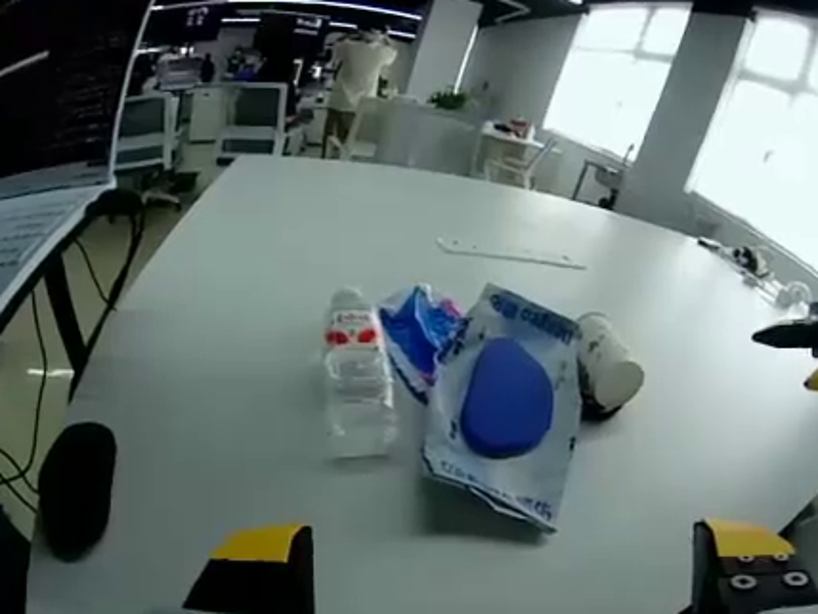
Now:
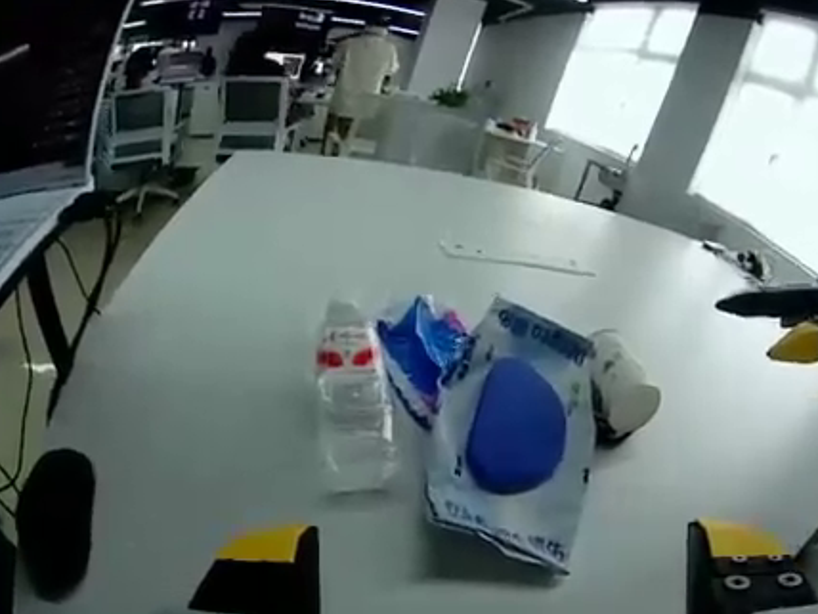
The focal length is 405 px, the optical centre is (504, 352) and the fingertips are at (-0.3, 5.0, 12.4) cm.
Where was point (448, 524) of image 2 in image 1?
[442, 478]
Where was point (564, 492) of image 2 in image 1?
[552, 458]
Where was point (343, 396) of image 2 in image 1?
[348, 370]
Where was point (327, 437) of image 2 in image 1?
[334, 407]
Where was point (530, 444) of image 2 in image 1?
[519, 415]
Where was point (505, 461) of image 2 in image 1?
[496, 430]
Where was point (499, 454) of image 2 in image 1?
[491, 423]
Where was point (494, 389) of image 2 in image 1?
[486, 365]
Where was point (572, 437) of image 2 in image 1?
[559, 408]
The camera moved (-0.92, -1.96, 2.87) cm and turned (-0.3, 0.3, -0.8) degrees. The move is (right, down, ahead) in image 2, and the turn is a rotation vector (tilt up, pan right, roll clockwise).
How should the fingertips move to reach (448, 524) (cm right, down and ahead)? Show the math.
In image 1: (442, 478)
Lens distortion: too large to triangulate
Estimated depth ≈ 20.6 cm
Right of the camera ≈ -3.1 cm
Down from the camera ≈ 9.4 cm
Offset = (right, down, depth) − fingertips = (-3.1, 9.4, 20.6) − (-0.3, 5.0, 12.4) = (-2.8, 4.4, 8.2) cm
Between the fingers? no
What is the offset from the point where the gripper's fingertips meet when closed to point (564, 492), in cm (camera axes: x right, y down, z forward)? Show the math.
In image 1: (552, 458)
Lens distortion: too large to triangulate
Estimated depth ≈ 27.8 cm
Right of the camera ≈ 4.4 cm
Down from the camera ≈ 10.1 cm
Offset = (right, down, depth) − fingertips = (4.4, 10.1, 27.8) − (-0.3, 5.0, 12.4) = (4.7, 5.1, 15.4) cm
Between the fingers? no
